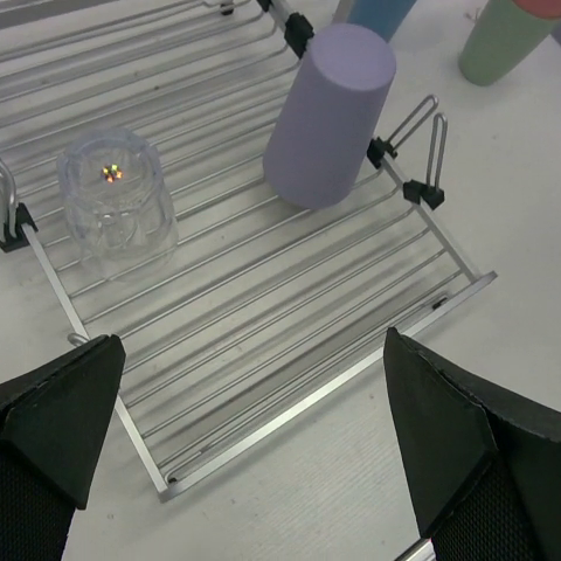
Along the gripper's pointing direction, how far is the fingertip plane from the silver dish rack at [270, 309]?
7.1 inches
